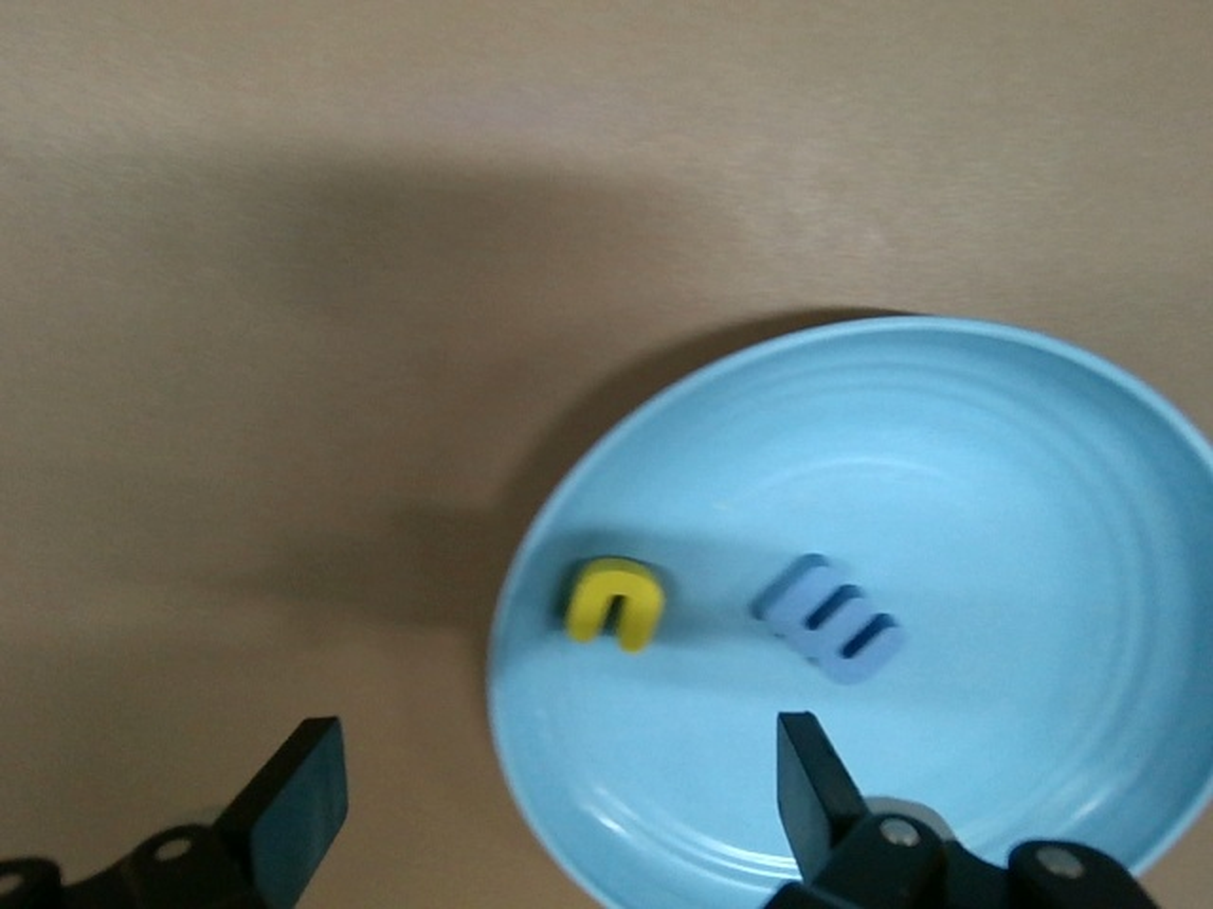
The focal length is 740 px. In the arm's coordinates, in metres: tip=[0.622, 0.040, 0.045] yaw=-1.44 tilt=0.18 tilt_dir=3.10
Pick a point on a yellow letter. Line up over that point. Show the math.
Yellow letter: pixel (615, 574)
Going straight down, the gripper lands at: (573, 638)
Gap right in the image: about 0.011 m
Gap up in the image: about 0.018 m
Image right, in the arm's axes = (cos(yaw), sin(yaw)) = (cos(-1.44), sin(-1.44)) = (0.130, -0.991)
Image up, in the arm's axes = (-sin(yaw), cos(yaw)) = (0.991, 0.130)
Move = gap right * image right + gap up * image up = 0.011 * (0.130, -0.991) + 0.018 * (0.991, 0.130) = (0.019, -0.009) m
Goal = tip + move = (0.622, 0.040) + (0.019, -0.009) = (0.641, 0.031) m
Length of the move = sqrt(0.019^2 + (-0.009)^2) = 0.021 m
Lined up to begin with (within 0.02 m)? 0.021 >= 0.02, so no
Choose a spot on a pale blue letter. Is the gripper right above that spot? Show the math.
Pale blue letter: pixel (831, 622)
Going straight down, the gripper lands at: (573, 638)
Gap right in the image: about 0.070 m
Gap up in the image: about 0.004 m
Image right, in the arm's axes = (cos(yaw), sin(yaw)) = (cos(-1.44), sin(-1.44)) = (0.130, -0.991)
Image up, in the arm's axes = (-sin(yaw), cos(yaw)) = (0.991, 0.130)
Move = gap right * image right + gap up * image up = 0.070 * (0.130, -0.991) + 0.004 * (0.991, 0.130) = (0.013, -0.069) m
Goal = tip + move = (0.622, 0.040) + (0.013, -0.069) = (0.635, -0.029) m
Length of the move = sqrt(0.013^2 + (-0.069)^2) = 0.070 m
Lined up (within 0.02 m)? 0.070 >= 0.02, so no
